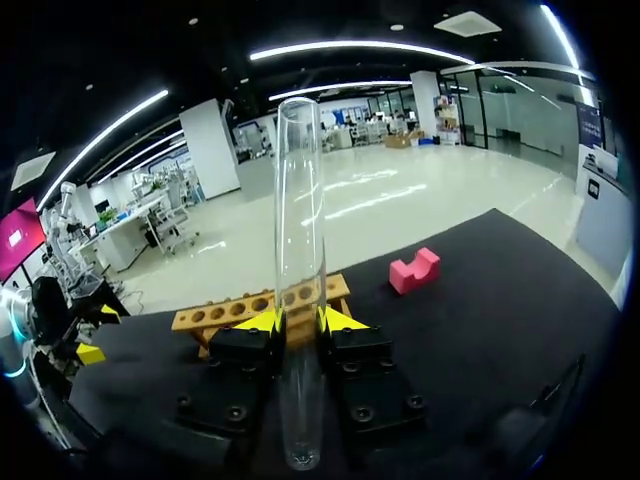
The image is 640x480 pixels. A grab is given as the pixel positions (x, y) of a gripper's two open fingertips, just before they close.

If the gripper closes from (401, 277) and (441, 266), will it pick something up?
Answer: No

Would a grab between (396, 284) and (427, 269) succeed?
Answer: No

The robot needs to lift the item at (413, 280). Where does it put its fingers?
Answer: [[408, 260], [437, 284]]

